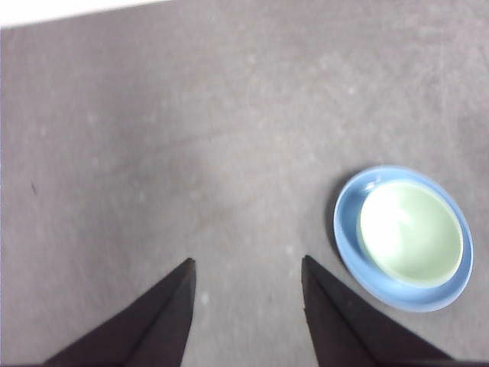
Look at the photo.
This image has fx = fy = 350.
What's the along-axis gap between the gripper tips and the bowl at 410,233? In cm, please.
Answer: 34.2 centimeters
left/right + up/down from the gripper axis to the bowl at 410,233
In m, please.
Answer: Right: 0.230 meters and down: 0.172 meters
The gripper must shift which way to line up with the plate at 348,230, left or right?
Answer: Right
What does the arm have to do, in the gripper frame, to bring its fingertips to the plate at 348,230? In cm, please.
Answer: Right: 13.7 centimeters, down: 16.2 centimeters and forward: 33.1 centimeters
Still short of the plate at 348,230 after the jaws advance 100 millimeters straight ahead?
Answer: Yes
